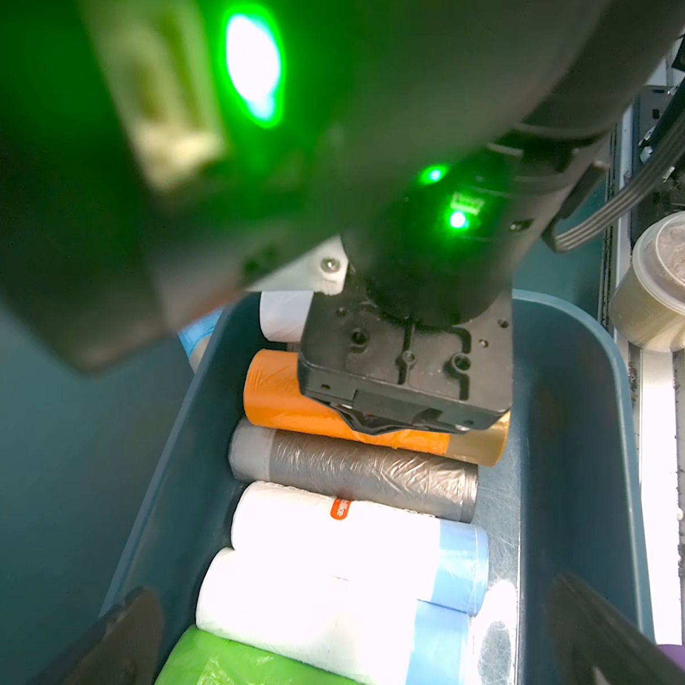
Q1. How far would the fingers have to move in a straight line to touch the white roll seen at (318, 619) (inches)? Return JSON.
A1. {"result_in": 5.1}

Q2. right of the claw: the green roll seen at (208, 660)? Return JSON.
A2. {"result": false}

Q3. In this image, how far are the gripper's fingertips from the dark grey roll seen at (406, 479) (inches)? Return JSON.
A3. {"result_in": 5.4}

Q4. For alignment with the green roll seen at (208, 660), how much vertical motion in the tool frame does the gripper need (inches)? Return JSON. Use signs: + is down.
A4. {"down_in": 5.1}

